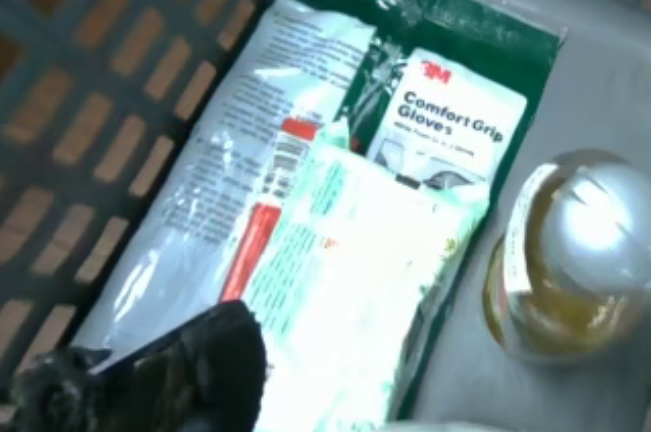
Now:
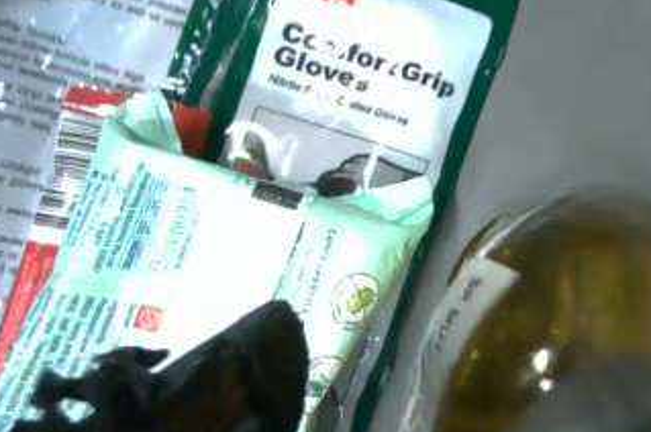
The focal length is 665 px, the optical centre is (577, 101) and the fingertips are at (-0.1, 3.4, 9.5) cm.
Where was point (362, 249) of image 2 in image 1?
[451, 216]
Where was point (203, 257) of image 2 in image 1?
[365, 212]
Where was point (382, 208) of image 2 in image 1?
[460, 199]
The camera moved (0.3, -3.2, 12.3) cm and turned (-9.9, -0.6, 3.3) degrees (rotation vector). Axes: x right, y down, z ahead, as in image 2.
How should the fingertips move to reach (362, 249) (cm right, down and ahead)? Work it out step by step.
Same point in image 1: (451, 216)
Lens distortion: small
With the camera's turn undone = (451, 216) rotated by (9.9, 0.6, -3.3) degrees = (464, 107)
Shift in y = 107 - 249 = -142 px
Pixels from centre = 107 - 101 = 6 px
Depth = (focal length * move down - pixels from centre * move ahead) / shift = (665 * (-3.2) - 6 * 12.3) / (-142) = (-2128 - 73.8) / (-142) = -2201.8 / (-142) = 15.5 cm
Right of the camera = (x - centre x) * depth / focal length = (362 - 577) * 15.5 / 665 = -5.0 cm
Down from the camera = (y - centre y) * depth / focal length = (249 - 101) * 15.5 / 665 = 3.4 cm
From the fingertips = (right, down, depth) - fingertips = (-5.0, 3.4, 15.5) - (-0.1, 3.4, 9.5) = (-4.9, 0.0, 6.0) cm
If I closed now, would that point be between the fingertips? no
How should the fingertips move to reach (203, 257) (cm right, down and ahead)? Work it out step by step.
Same point in image 1: (365, 212)
Lens distortion: small
With the camera's turn undone = (365, 212) rotated by (9.9, 0.6, -3.3) degrees = (379, 108)
Shift in x = 379 - 203 = 176 px
Pixels from centre = 379 - 577 = -198 px
Depth = (focal length * move right - pixels from centre * move ahead) / shift = (665 * 0.3 - (-198) * 12.3) / 176 = (199.5 - (-2435.4)) / 176 = 2634.9 / 176 = 15.0 cm
Right of the camera = (x - centre x) * depth / focal length = (203 - 577) * 15.0 / 665 = -8.4 cm
Down from the camera = (y - centre y) * depth / focal length = (257 - 101) * 15.0 / 665 = 3.5 cm
From the fingertips = (right, down, depth) - fingertips = (-8.4, 3.5, 15.0) - (-0.1, 3.4, 9.5) = (-8.3, 0.1, 5.5) cm
If I closed now, would that point be between the fingertips? no
